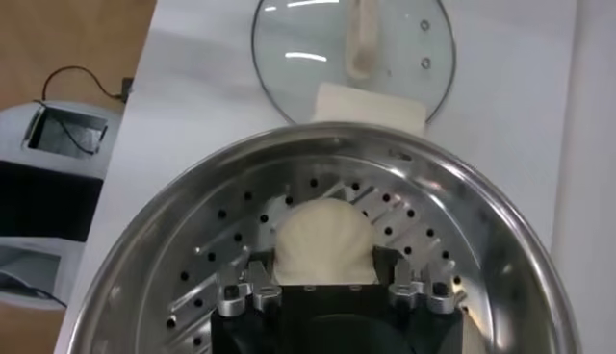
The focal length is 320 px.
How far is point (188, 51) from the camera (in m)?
0.423
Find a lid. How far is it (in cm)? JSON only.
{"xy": [375, 45], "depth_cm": 35.5}
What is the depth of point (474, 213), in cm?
22.2
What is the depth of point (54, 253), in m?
0.829
